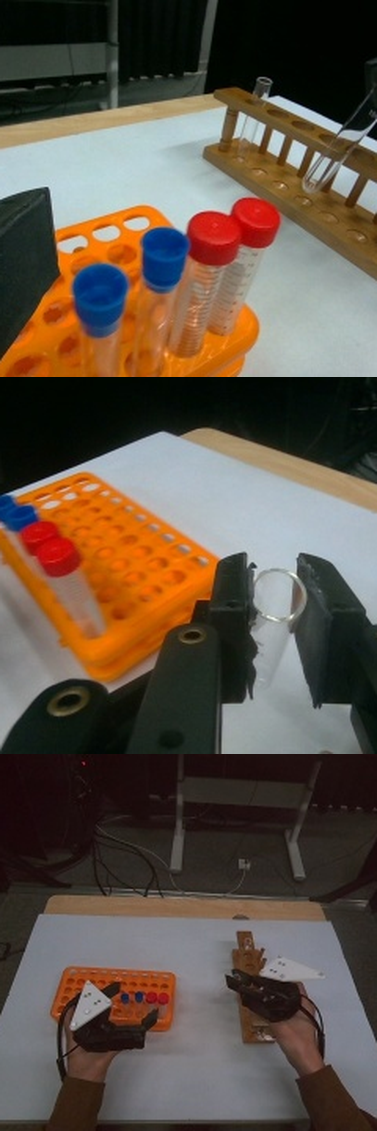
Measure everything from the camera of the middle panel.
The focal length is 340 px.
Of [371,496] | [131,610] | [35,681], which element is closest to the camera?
[131,610]

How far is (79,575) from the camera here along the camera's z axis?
0.197 meters

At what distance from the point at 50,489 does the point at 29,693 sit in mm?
222

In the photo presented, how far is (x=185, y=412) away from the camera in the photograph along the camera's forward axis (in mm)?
1478

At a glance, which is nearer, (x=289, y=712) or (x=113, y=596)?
(x=289, y=712)

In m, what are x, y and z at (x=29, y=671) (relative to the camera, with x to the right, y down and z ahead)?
(-0.121, 0.082, 0.282)

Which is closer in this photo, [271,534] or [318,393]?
[271,534]

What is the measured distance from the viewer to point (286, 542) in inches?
13.88

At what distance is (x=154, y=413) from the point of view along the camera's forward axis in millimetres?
1350

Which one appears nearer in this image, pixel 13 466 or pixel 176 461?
pixel 176 461

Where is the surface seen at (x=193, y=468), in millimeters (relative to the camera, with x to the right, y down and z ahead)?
(10, -140, 498)

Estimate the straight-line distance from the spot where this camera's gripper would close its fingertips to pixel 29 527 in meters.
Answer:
0.150

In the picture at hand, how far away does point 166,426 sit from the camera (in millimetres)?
1424

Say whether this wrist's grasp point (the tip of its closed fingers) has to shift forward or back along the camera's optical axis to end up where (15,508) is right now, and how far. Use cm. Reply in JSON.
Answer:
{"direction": "forward", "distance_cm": 11.0}

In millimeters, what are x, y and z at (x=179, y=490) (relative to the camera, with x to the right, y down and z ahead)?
(-10, -98, 456)

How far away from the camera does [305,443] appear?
147.8cm

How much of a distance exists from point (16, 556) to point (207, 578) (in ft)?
0.548

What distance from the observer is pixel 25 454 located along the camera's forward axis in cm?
102.6

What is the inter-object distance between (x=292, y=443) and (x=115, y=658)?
4.941ft

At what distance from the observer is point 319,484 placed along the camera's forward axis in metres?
0.465

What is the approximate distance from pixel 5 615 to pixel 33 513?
0.155 m

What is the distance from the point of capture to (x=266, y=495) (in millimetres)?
423

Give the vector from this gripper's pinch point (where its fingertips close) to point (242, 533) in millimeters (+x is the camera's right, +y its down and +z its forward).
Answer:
(35, -42, 264)

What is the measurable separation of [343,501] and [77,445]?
0.966 m

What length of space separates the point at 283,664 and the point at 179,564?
112 millimetres

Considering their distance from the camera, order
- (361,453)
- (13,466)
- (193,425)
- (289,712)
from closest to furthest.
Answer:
(289,712) < (13,466) < (193,425) < (361,453)

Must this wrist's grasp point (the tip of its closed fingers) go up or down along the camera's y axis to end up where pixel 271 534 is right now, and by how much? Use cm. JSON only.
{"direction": "up", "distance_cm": 4.0}
